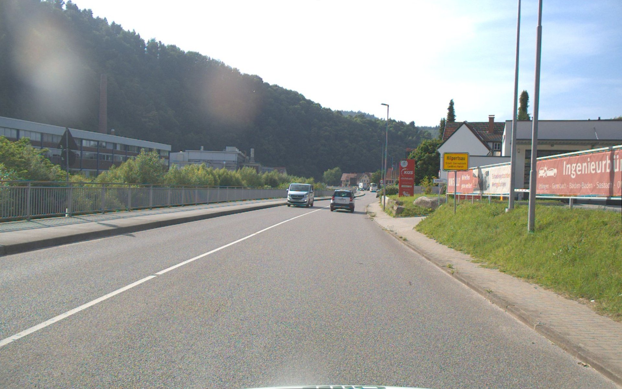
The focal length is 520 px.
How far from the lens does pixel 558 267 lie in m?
8.74

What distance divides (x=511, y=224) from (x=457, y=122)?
66981 mm

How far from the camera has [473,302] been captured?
23.6ft

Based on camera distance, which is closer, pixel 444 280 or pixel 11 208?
pixel 444 280

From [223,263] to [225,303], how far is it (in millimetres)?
3434

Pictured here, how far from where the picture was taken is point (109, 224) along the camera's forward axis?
15.8 meters

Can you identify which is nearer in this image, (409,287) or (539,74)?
(409,287)

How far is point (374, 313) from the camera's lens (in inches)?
250

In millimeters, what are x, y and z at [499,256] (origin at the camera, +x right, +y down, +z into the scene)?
(3955, 1336, 11302)

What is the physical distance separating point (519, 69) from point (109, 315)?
42.1 ft

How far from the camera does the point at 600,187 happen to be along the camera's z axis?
35.4ft

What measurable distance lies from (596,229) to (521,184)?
4.83 m

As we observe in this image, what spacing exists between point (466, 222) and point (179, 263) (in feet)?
31.6

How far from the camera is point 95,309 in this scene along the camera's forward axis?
240 inches

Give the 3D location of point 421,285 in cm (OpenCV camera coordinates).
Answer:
(170, 145, 846)

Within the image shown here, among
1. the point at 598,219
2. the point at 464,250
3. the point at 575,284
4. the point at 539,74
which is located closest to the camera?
the point at 575,284

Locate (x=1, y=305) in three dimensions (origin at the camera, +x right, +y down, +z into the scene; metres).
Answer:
(-3.72, 1.28, 6.17)

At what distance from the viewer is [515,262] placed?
10.2 metres

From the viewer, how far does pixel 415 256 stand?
12530mm

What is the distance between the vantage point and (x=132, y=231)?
15.7 meters

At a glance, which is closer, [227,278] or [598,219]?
[227,278]

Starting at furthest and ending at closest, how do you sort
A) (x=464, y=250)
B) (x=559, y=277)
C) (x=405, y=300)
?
1. (x=464, y=250)
2. (x=559, y=277)
3. (x=405, y=300)

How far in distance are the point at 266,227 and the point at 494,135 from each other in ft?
188
